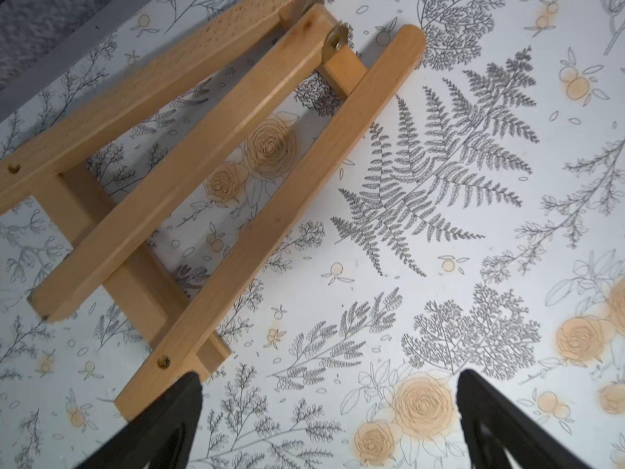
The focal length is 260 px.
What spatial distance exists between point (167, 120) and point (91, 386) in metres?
0.203

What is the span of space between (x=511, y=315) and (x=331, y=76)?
18.0 centimetres

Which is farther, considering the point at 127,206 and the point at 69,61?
the point at 69,61

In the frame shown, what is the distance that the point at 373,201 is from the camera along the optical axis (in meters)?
0.174

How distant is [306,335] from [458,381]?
0.371ft

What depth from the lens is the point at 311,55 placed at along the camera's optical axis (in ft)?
0.476

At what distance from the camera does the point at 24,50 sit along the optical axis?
0.225 meters

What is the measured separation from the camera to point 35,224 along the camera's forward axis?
0.717 feet

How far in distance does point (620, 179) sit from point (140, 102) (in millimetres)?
295

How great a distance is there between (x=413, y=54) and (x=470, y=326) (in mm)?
162

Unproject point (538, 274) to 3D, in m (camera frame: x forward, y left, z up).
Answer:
(0.159, -0.143, -0.024)

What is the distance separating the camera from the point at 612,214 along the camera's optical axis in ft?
0.494

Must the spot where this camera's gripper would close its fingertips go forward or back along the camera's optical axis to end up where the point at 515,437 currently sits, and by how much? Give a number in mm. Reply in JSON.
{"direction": "back", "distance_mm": 35}

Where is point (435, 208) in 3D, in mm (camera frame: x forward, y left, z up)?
(168, -81, 16)

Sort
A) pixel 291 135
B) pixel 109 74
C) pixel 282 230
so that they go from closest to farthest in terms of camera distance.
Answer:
pixel 282 230, pixel 291 135, pixel 109 74

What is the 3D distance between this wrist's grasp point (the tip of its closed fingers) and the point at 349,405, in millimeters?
109

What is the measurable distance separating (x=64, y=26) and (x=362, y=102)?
0.839ft

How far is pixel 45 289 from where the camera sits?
0.162m

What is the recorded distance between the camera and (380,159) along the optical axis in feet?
0.564

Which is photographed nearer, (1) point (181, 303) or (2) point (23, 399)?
(1) point (181, 303)

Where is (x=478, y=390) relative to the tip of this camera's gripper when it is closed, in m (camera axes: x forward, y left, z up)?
(-0.020, -0.044, 0.007)

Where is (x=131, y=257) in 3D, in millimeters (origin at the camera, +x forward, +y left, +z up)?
(178, 117, -14)

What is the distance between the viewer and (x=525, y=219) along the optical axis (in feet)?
0.521

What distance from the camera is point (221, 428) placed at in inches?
7.88

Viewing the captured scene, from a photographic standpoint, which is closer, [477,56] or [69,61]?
[477,56]

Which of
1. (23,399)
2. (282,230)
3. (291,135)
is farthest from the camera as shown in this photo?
(23,399)

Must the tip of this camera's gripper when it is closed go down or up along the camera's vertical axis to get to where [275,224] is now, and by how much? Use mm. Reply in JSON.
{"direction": "up", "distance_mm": 55}
